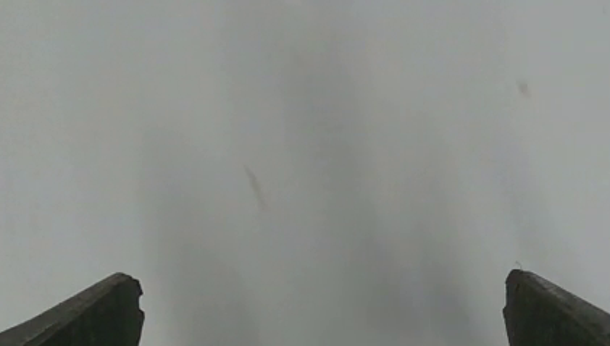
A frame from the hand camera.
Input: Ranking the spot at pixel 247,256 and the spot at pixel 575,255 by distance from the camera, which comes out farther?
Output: the spot at pixel 247,256
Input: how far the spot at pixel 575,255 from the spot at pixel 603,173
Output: approx. 3.9 cm
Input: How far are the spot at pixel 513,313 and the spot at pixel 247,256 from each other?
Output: approx. 18.8 cm
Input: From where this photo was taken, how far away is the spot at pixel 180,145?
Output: approx. 34.3 cm
